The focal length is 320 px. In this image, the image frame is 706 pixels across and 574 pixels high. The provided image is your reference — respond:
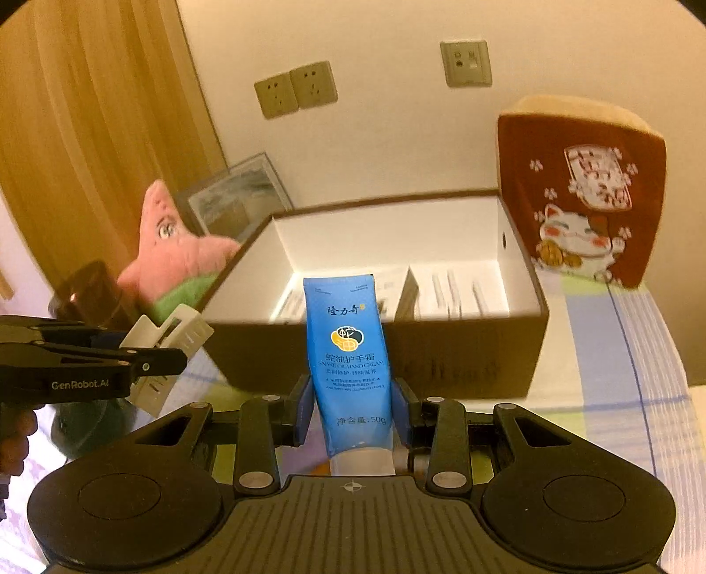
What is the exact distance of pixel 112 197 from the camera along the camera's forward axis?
1.395ft

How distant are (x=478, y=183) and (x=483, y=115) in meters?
0.14

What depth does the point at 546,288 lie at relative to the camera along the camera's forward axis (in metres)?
0.40

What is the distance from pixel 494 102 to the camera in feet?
1.58

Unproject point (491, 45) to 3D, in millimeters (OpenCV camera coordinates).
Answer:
(248, -458, 410)

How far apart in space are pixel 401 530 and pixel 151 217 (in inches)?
22.74

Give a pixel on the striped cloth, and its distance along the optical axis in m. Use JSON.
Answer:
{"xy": [618, 353], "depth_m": 0.287}

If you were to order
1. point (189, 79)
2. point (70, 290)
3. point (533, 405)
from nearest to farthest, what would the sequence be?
point (533, 405) → point (70, 290) → point (189, 79)

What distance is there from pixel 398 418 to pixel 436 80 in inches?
23.64

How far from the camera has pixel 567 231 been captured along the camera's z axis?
367 millimetres

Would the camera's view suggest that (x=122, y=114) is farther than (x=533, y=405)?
Yes

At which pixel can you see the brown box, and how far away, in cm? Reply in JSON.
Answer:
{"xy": [441, 353], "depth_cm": 26.5}

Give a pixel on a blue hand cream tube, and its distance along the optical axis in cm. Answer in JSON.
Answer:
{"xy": [349, 353], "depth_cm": 15.1}

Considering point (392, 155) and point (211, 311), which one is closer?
point (211, 311)

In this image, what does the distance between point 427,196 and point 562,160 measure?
7.54 inches

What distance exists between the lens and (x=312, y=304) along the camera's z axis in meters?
0.17

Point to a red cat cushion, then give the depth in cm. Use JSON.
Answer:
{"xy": [583, 194], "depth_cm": 32.5}

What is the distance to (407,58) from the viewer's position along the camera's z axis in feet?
1.55

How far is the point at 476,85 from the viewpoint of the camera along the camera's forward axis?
472 millimetres

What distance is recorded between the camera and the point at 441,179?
24.22 inches

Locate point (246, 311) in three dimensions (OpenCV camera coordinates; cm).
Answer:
(-14.0, 0.8, 42.6)
